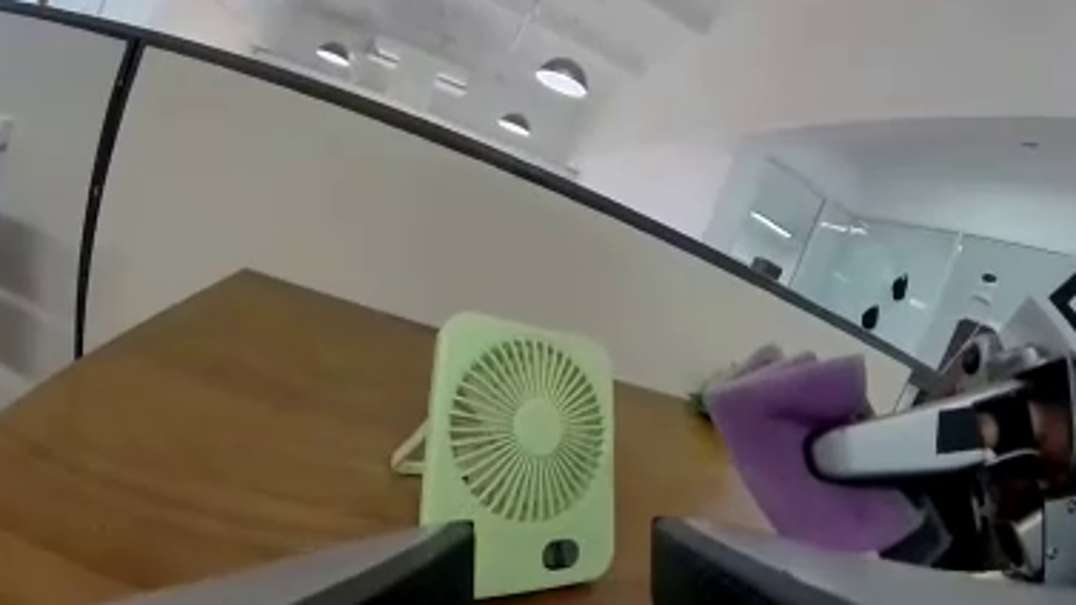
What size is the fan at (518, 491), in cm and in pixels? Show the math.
Real size ≈ 16.5 cm
Edges: (518, 323), (518, 595)
Size in the image = 595 − 323 = 272 px
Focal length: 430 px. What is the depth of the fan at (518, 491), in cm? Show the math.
Depth = focal length × real size ÷ size in the image = 430 × 16.5 ÷ 272 = 26.1 cm
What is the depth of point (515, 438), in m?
0.25
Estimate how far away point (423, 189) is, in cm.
57.1
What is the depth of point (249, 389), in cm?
29.6
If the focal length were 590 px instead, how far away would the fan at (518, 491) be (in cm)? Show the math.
Depth = focal length × real size ÷ size in the image = 590 × 16.5 ÷ 272 = 35.8 cm
